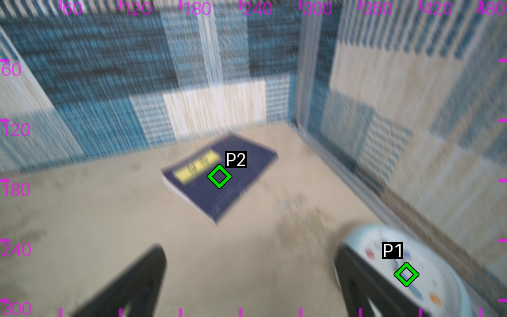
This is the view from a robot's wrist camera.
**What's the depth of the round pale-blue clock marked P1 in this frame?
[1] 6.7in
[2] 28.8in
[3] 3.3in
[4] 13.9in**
1

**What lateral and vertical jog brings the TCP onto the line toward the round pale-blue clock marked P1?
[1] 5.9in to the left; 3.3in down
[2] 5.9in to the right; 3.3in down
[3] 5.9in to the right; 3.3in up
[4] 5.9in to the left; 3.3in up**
2

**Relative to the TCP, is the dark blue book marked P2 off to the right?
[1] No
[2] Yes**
1

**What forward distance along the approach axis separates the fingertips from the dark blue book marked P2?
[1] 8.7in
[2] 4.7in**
1

